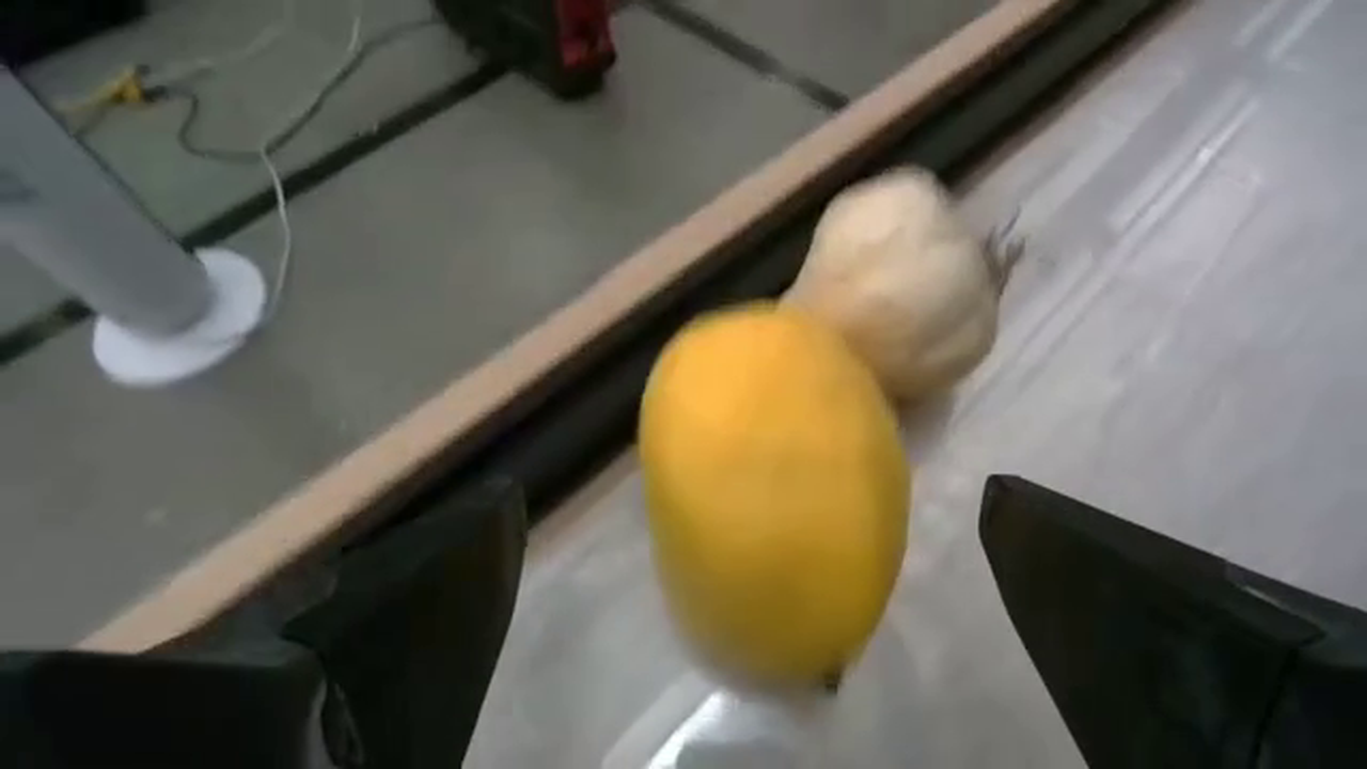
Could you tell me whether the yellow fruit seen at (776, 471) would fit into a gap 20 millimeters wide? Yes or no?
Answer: no
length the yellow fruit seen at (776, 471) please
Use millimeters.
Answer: 64 millimeters
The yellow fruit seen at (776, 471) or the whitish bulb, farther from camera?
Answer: the whitish bulb
